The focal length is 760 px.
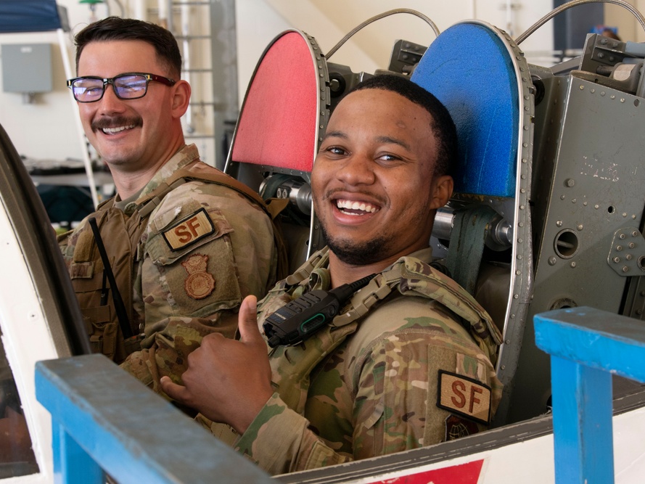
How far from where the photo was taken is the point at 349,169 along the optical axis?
135cm

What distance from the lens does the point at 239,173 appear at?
2277 mm

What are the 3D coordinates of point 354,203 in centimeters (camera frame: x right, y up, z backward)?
(6, 7, -135)

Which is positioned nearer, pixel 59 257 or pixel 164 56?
pixel 59 257

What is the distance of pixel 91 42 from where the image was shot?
6.23 ft

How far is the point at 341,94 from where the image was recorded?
200 centimetres

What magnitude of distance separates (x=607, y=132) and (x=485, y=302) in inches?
15.4

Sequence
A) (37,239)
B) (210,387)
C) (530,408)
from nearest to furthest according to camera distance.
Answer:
1. (37,239)
2. (210,387)
3. (530,408)

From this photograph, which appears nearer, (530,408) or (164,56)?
(530,408)

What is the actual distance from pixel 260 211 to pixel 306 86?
36 cm

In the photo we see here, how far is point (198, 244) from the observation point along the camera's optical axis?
1603 mm

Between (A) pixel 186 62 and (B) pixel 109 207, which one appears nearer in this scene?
(B) pixel 109 207

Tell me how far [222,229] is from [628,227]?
83cm

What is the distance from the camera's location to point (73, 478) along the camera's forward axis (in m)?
0.69

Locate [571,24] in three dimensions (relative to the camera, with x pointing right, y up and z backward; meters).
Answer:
(2.08, 1.82, -6.29)

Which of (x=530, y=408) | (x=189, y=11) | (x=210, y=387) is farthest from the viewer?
(x=189, y=11)

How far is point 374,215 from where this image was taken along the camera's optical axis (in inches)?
53.1

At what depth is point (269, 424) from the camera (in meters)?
1.06

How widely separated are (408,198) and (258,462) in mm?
549

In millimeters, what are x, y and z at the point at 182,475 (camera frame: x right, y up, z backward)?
(-85, -141, -458)

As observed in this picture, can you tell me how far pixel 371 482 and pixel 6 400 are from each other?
17.4 inches

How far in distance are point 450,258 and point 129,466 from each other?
3.55ft

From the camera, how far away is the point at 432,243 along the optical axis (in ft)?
5.72
